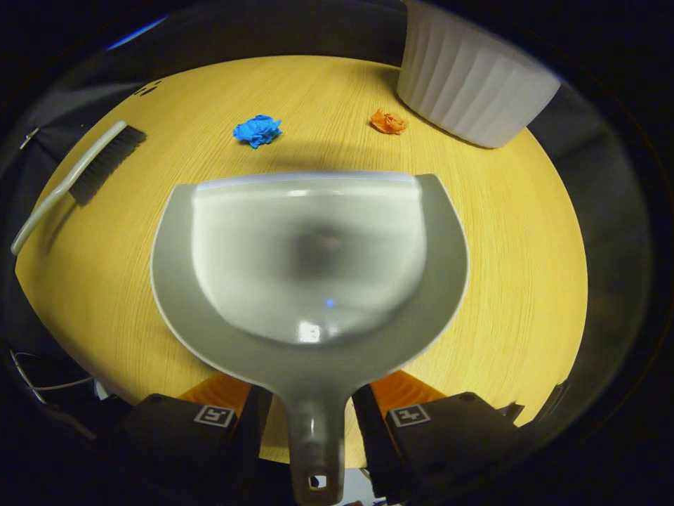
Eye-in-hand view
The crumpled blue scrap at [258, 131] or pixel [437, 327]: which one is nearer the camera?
pixel [437, 327]
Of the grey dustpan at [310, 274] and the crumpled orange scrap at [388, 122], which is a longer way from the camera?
crumpled orange scrap
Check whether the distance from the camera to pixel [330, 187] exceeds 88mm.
Yes.
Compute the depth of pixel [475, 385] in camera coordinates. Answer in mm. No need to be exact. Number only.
140
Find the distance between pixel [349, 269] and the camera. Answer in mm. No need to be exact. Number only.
160
